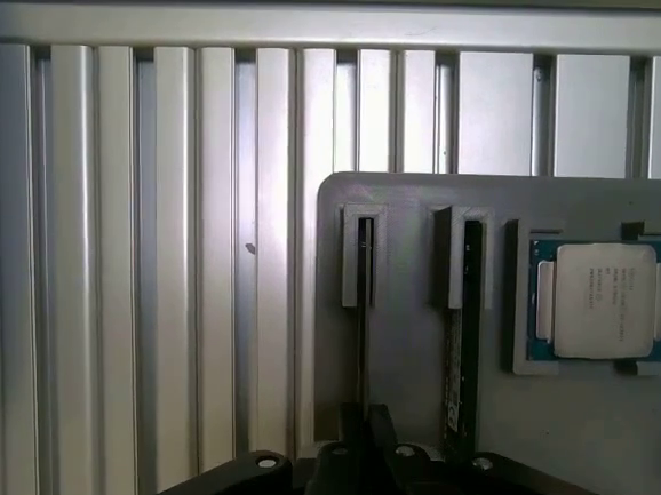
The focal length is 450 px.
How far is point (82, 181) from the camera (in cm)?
18.0
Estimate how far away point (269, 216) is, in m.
0.182
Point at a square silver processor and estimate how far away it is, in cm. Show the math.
Location: (605, 280)
Edge pixels: (604, 244), (604, 358)
Span in pixels = 358 − 244 = 114 px
Actual span ≈ 4.2 cm
Depth = focal length × actual span / span in pixels = 450 × 4.2 / 114 = 16.6 cm
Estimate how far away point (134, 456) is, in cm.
18.4
